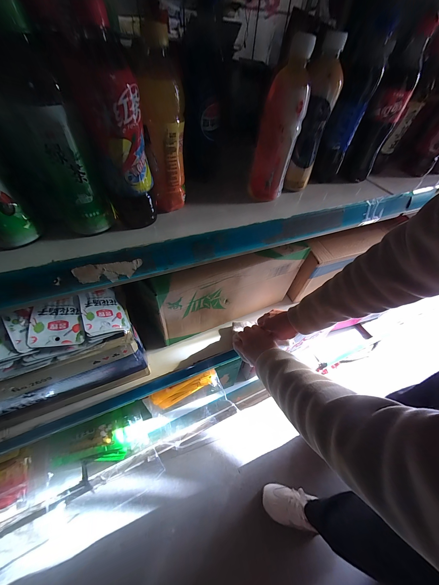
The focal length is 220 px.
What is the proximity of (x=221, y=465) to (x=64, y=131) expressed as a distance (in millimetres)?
1070

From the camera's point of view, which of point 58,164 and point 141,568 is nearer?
point 58,164

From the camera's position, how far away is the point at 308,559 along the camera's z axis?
0.724 metres

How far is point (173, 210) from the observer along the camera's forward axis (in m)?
0.378

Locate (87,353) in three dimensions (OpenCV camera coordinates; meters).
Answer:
(-0.206, 0.096, 0.345)

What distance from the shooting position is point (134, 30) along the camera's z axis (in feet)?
0.738

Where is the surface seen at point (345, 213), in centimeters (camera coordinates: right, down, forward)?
(23.5, -14.8, 41.3)

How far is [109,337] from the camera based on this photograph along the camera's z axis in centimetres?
35.2

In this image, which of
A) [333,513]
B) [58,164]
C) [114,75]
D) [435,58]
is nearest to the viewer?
[114,75]

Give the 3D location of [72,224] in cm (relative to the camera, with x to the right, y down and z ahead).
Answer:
(-19.9, -9.2, 30.0)

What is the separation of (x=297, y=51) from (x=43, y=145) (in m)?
0.341

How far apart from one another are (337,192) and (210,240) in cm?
39.9

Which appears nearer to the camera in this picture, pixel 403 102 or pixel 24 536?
pixel 403 102

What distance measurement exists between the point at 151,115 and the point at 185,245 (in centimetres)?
16.3

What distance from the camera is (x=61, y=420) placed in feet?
1.452

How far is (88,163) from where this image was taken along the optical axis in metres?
0.263

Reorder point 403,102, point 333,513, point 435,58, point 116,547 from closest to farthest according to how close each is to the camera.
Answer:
point 403,102 < point 435,58 < point 333,513 < point 116,547

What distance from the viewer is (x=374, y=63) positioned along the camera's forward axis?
372 mm

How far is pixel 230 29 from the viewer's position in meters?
0.445

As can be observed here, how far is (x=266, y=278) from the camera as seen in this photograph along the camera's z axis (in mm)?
534

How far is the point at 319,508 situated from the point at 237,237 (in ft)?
2.831

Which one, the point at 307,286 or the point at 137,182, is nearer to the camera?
the point at 137,182

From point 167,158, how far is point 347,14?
0.542m
